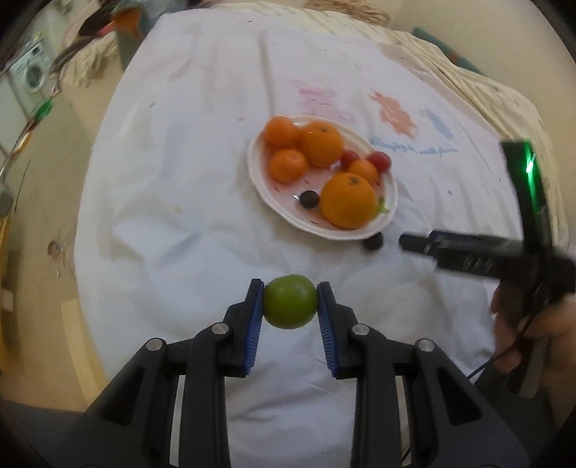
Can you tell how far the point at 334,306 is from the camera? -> 0.094 m
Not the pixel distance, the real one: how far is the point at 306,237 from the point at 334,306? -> 0.139 m
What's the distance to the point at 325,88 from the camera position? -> 0.378 m
